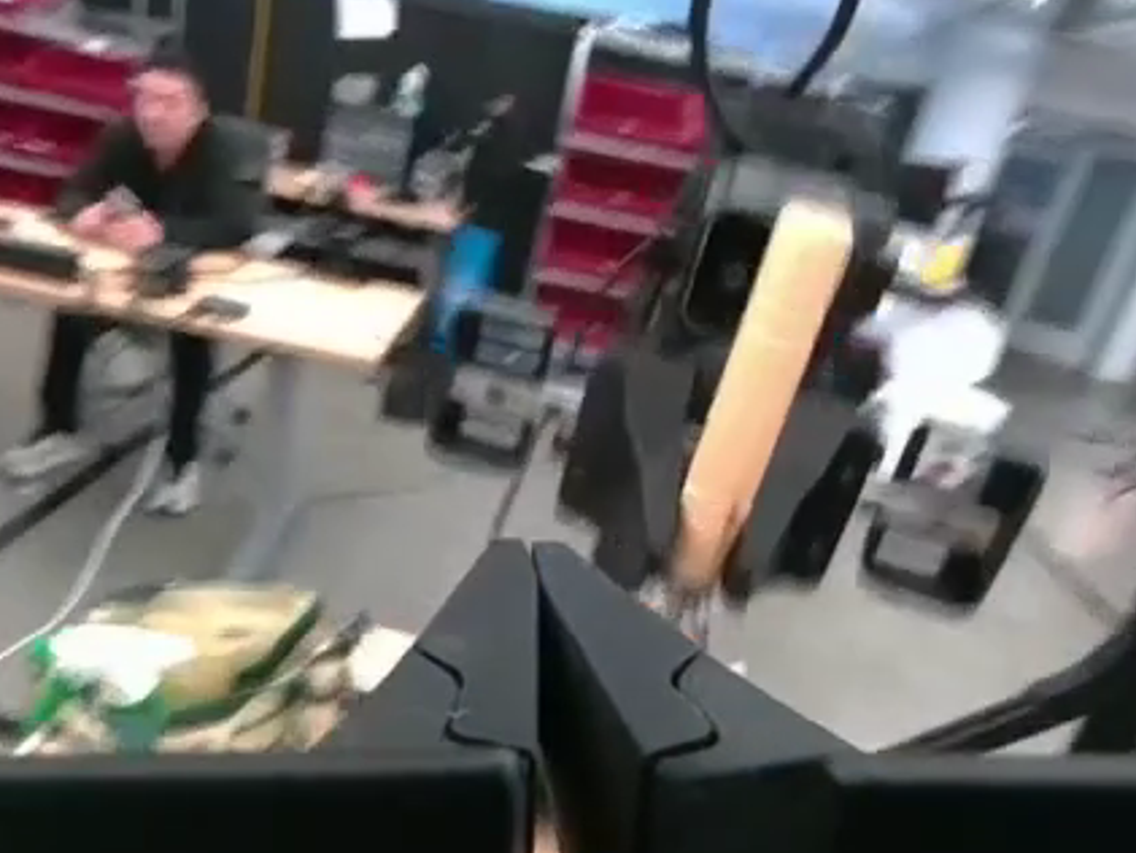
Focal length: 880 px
Question: Give me the longest visible dimension of the wooden handle at [808, 252].
Options: 9 cm | 4 cm | 20 cm
Answer: 9 cm

